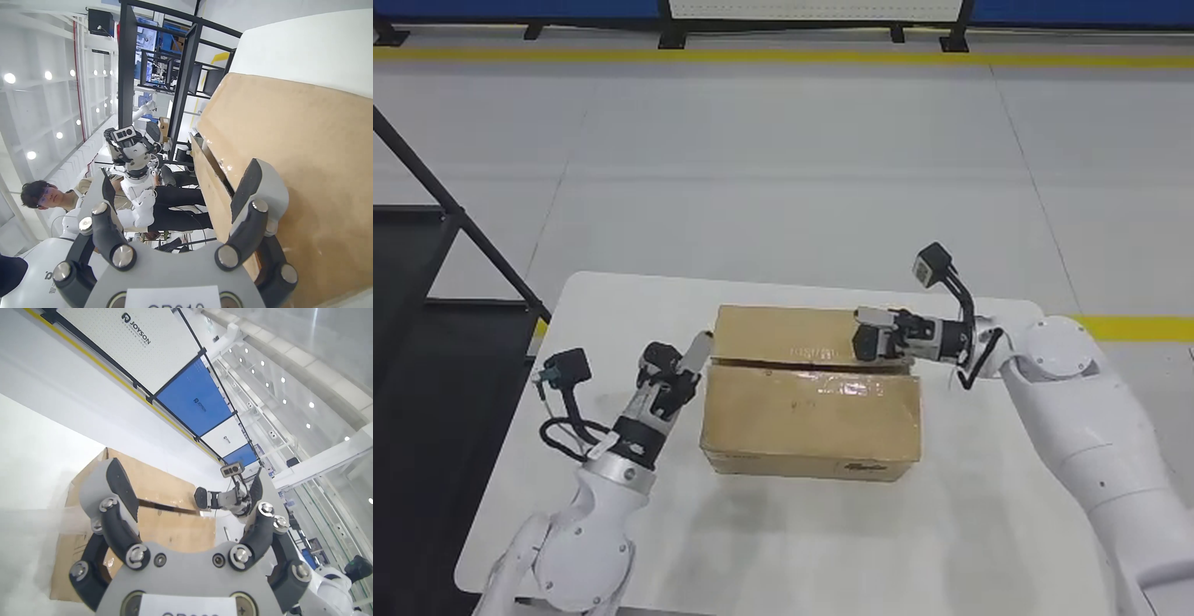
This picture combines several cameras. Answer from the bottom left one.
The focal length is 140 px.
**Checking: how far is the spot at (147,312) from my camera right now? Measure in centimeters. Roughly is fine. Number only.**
150

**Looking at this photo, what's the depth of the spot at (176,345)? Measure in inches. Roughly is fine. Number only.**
73

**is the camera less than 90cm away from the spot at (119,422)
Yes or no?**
No.

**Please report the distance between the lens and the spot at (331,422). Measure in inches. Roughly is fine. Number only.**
276

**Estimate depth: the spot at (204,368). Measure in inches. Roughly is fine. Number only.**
87

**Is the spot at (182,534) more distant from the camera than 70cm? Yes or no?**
No.

